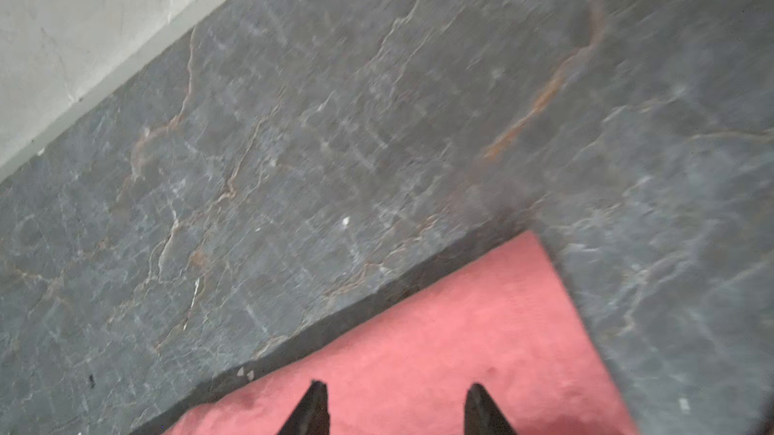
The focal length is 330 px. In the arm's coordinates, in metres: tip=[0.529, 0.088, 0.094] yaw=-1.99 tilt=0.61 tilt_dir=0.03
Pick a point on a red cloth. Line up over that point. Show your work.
Red cloth: pixel (490, 326)
Where the gripper would land: (434, 329)
Offset right in the image ≈ 0.027 m
Offset up in the image ≈ 0.003 m
Image right, in the arm's axes = (cos(yaw), sin(yaw)) = (cos(-1.99), sin(-1.99)) = (-0.407, -0.913)
Image up, in the arm's axes = (-sin(yaw), cos(yaw)) = (0.913, -0.407)
Move = offset right * image right + offset up * image up = 0.027 * (-0.407, -0.913) + 0.003 * (0.913, -0.407) = (-0.008, -0.026) m
New position = tip + move = (0.529, 0.088) + (-0.008, -0.026) = (0.521, 0.062) m
Distance to move = sqrt((-0.008)^2 + (-0.026)^2) = 0.027 m
Lined up before the move (within 0.02 m)? 0.027 >= 0.02, so no
